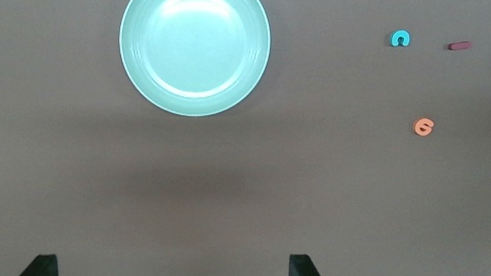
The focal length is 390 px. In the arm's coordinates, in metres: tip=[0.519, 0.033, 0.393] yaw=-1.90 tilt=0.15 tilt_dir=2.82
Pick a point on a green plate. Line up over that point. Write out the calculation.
Green plate: at (194, 29)
Where the gripper would land: (191, 92)
Offset right in the image: about 0.006 m
Offset up in the image: about 0.084 m
Image right, in the arm's axes = (cos(yaw), sin(yaw)) = (cos(-1.90), sin(-1.90)) = (-0.323, -0.946)
Image up, in the arm's axes = (-sin(yaw), cos(yaw)) = (0.946, -0.323)
Move = offset right * image right + offset up * image up = 0.006 * (-0.323, -0.946) + 0.084 * (0.946, -0.323) = (0.078, -0.033) m
Target = tip + move = (0.519, 0.033) + (0.078, -0.033) = (0.597, 0.000) m
Length of the move = sqrt(0.078^2 + (-0.033)^2) = 0.085 m
Already lined up (within 0.02 m)? 0.085 >= 0.02, so no
